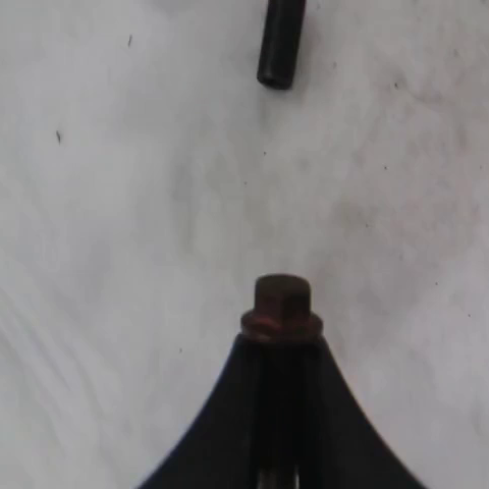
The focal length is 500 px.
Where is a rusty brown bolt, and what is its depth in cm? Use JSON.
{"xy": [284, 302], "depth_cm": 9.9}
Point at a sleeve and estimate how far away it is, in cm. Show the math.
Location: (282, 46)
Opposite edges: (262, 40), (298, 46)
Apparent size = sqrt((298 - 262)^2 + (46 - 40)^2) = 36 px
Real size ≈ 1.5 cm
Distance = focal length * real size / apparent size = 500 * 1.5 / 36 = 20.8 cm
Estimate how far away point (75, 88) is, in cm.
20.6
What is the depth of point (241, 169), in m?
0.22
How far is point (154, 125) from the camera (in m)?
0.21
